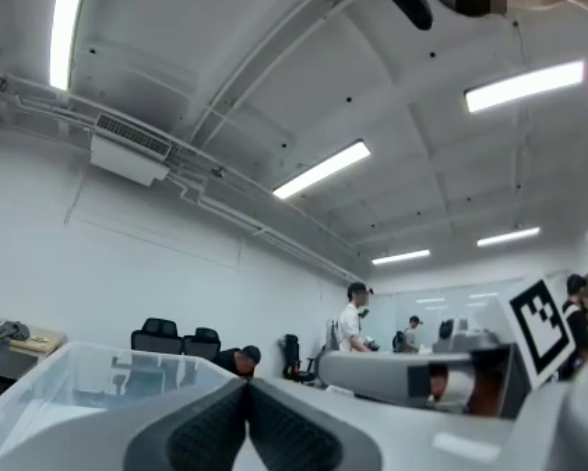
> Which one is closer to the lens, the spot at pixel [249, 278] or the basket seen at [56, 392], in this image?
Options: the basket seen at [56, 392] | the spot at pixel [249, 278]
the basket seen at [56, 392]
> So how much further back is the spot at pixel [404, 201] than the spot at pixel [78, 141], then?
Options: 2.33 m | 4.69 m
2.33 m
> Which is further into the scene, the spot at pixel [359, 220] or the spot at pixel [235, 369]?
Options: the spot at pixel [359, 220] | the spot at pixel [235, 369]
the spot at pixel [359, 220]
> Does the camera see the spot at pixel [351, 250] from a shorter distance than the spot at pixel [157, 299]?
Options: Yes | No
No
